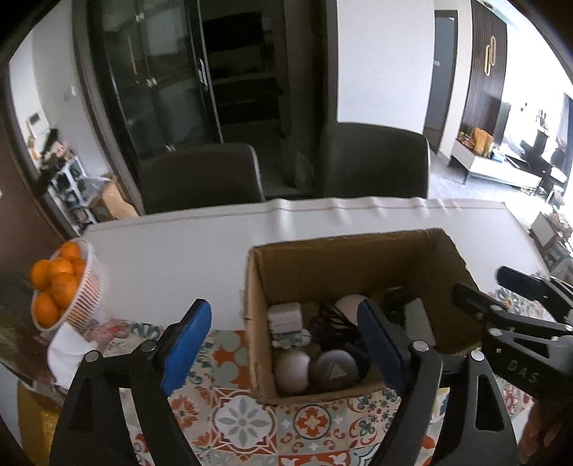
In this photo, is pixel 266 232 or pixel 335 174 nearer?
pixel 266 232

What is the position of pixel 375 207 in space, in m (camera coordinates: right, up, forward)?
(0.214, 0.085, 0.483)

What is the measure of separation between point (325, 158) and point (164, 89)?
1160 millimetres

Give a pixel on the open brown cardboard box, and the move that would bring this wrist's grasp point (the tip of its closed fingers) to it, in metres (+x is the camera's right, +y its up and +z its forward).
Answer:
[362,258], offset (0.092, 0.017, 0.117)

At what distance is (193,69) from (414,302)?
1448 mm

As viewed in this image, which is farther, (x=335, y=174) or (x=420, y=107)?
(x=420, y=107)

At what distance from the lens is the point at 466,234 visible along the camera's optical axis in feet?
1.345

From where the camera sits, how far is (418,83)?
86.8 cm

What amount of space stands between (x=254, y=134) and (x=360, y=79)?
1.949 meters

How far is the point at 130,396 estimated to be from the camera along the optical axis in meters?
0.230

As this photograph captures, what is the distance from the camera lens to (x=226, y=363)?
0.283m

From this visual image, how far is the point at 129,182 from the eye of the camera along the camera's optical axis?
137.0 cm

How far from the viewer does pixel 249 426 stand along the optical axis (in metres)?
0.220

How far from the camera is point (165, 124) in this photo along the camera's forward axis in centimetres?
115.6

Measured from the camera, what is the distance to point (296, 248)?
0.225m

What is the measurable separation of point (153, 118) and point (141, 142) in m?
0.224

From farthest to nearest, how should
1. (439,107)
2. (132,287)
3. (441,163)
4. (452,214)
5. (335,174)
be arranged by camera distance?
(439,107), (441,163), (335,174), (452,214), (132,287)

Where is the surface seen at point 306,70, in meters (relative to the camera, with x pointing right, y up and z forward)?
(0.136, 1.063, 1.037)
